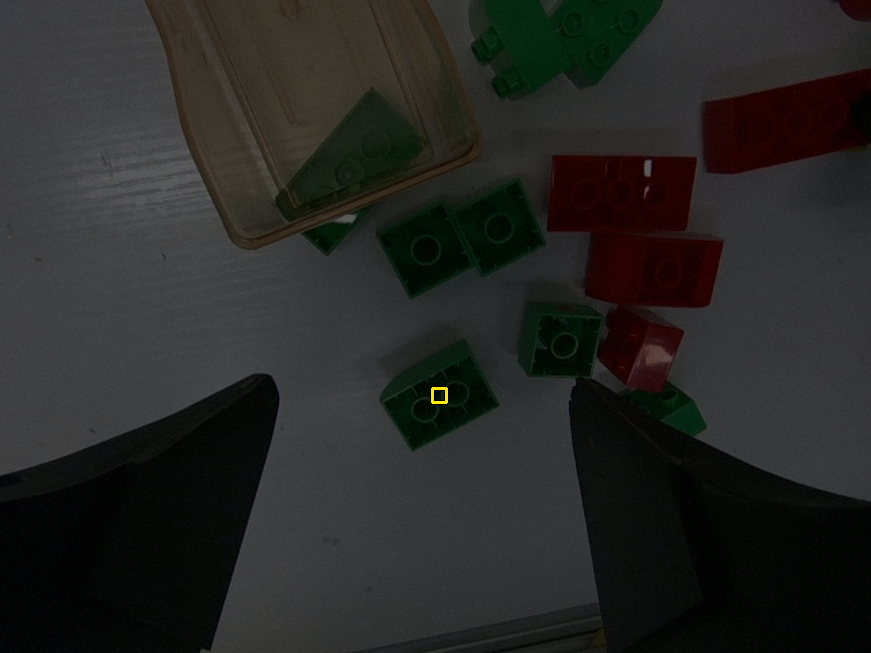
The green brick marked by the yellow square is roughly 0.05 m across.
